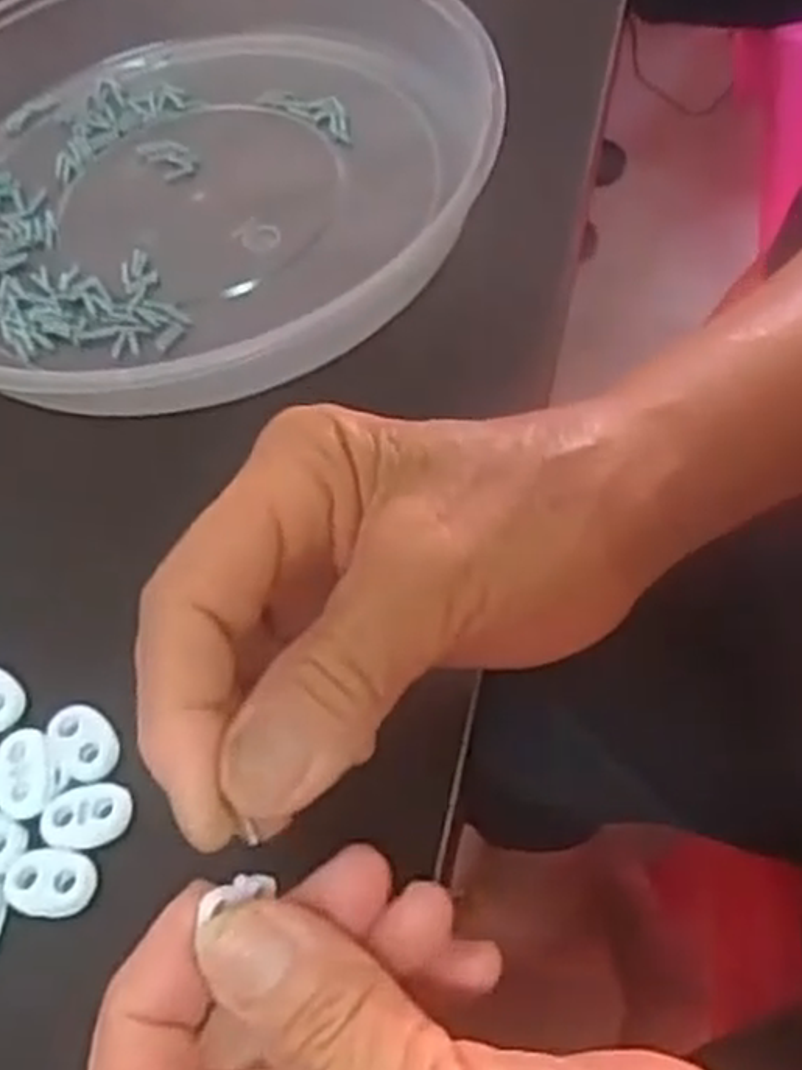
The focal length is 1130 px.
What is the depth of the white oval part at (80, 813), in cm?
28.6
